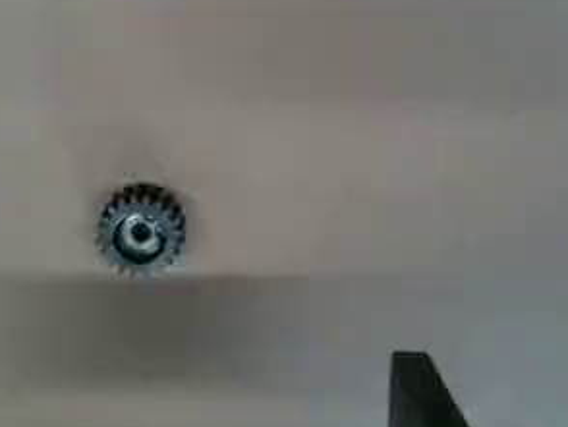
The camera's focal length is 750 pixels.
A gripper closing on the small dark toothed gear at (142, 234) needs an opening of about 2.1 centimetres.
